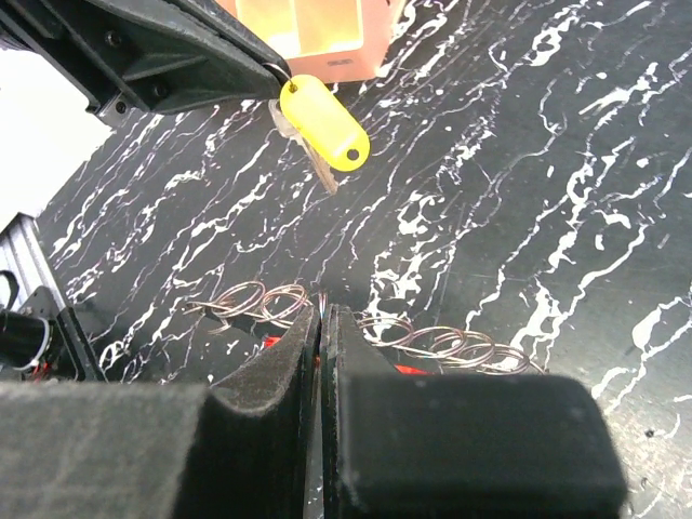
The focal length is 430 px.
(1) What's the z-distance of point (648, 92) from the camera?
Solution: 0.317 m
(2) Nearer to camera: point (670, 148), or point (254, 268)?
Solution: Point (670, 148)
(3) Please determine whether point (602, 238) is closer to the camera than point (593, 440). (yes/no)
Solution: No
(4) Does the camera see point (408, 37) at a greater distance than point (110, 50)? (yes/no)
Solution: Yes
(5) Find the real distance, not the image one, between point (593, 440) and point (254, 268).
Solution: 0.406 m
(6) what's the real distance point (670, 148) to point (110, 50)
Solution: 0.349 m
